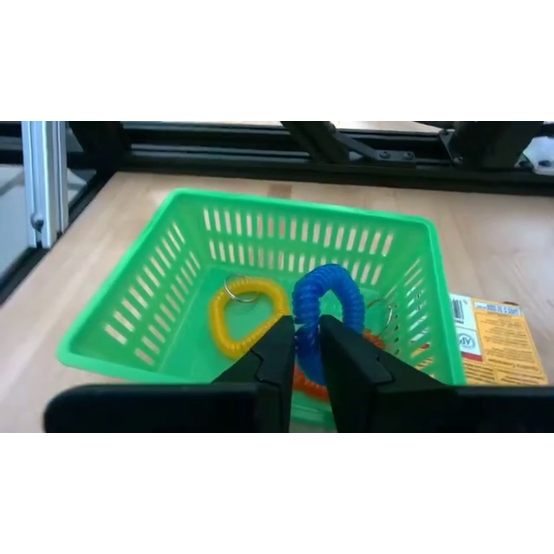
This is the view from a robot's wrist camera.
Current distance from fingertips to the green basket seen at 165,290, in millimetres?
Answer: The fingertips are 93 mm from the green basket seen at 165,290.
